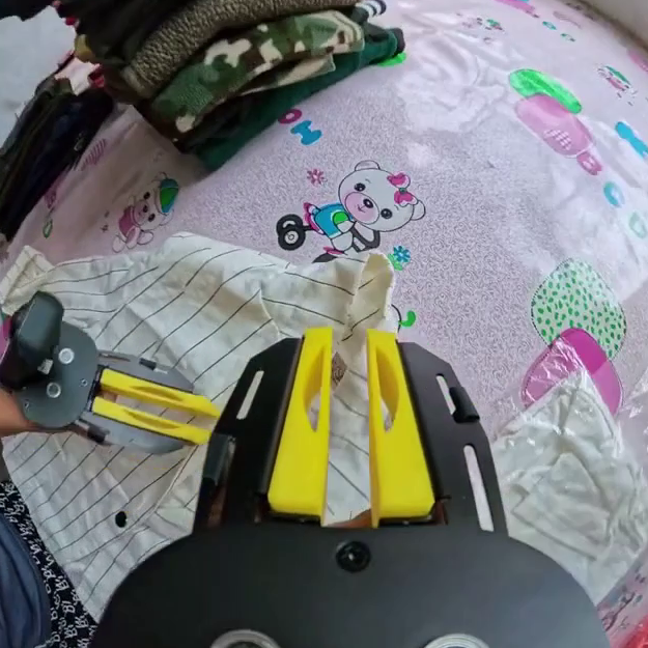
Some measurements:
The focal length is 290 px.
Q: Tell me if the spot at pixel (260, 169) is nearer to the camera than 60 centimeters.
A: yes
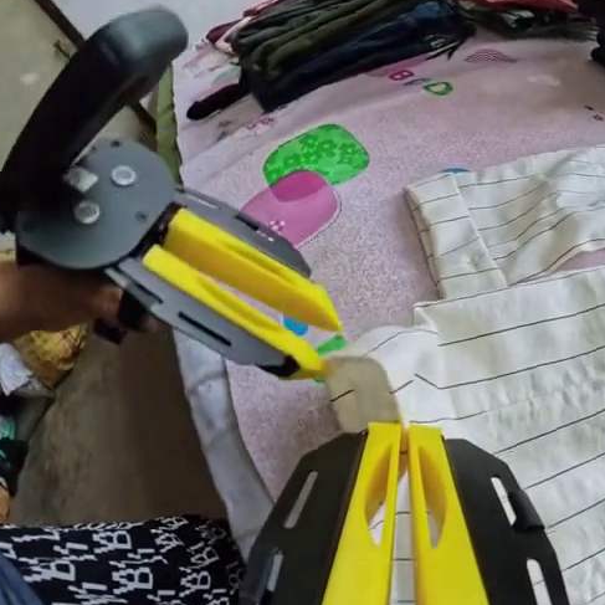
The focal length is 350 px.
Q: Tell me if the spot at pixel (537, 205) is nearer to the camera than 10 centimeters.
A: no
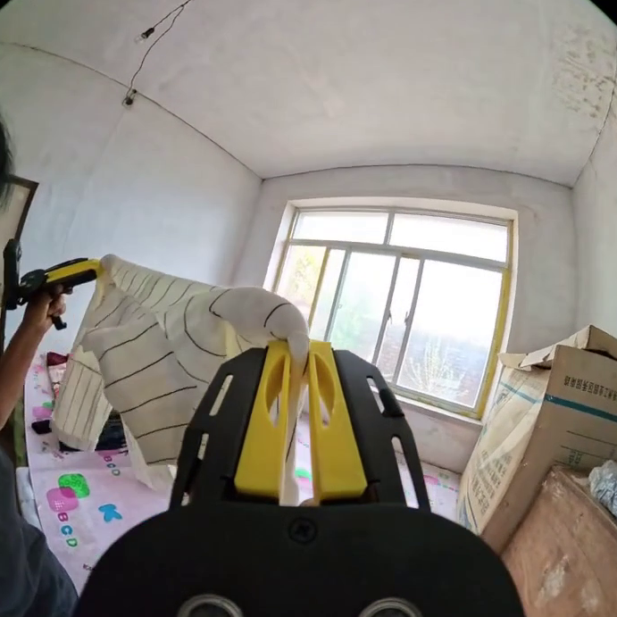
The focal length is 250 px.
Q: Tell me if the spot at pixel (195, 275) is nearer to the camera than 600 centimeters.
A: yes
